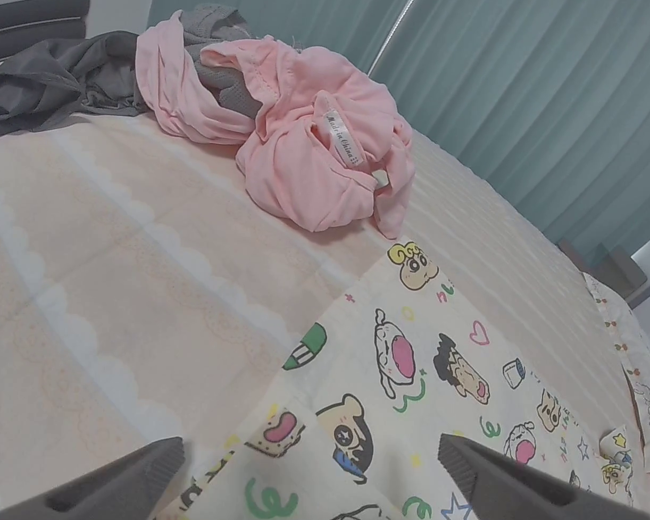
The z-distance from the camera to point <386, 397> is 14 centimetres.
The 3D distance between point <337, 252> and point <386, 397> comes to 12 centimetres.
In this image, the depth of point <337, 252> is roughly 23 centimetres.
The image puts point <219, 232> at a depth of 18 centimetres.
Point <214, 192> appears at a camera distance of 21 centimetres.
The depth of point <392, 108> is 28 centimetres.
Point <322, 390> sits 13 centimetres from the camera.
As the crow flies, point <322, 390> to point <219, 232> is 13 centimetres.
